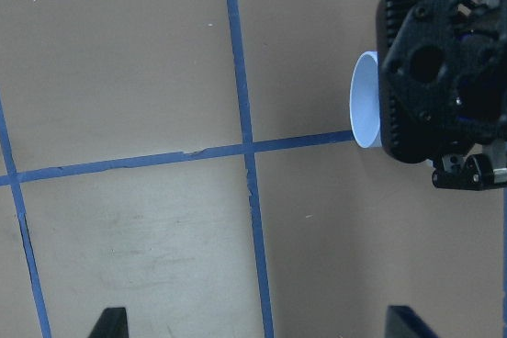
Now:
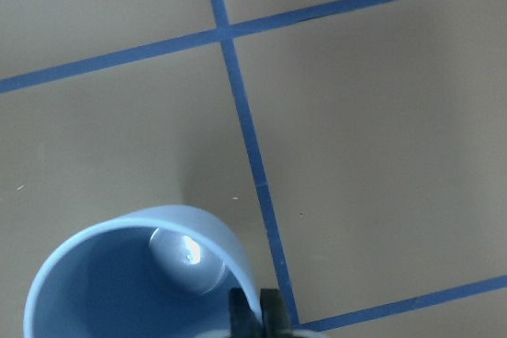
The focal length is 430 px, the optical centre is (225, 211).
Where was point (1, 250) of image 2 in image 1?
[17, 52]
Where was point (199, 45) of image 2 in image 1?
out of view
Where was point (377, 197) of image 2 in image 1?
[332, 36]
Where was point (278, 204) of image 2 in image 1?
[246, 34]
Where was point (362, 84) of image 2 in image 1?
out of view
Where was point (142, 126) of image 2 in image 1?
out of view
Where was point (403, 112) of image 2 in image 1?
out of view
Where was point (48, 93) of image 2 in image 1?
out of view
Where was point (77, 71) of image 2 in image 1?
out of view
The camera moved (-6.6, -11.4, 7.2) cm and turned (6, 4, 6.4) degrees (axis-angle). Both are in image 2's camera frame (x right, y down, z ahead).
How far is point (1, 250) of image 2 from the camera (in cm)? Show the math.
Match in image 1: (17, 52)
Lens distortion: small
Corrected for the turn = (17, 52) rotated by (-6, -4, -6.4) degrees = (-29, 122)
Disparity in y = 122 - 250 = -128 px
Pixels from centre = 122 - 211 = -89 px
Depth = (focal length × move down - pixels from centre × move ahead) / disparity = (430 × (-11.4) - (-89) × 7.2) / (-128) = (-4902 - (-640.8)) / (-128) = -4261.2 / (-128) = 33.3 cm
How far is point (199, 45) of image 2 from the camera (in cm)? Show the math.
Match in image 1: out of view, so can't triangulate
Estimated depth ≈ 32.0 cm
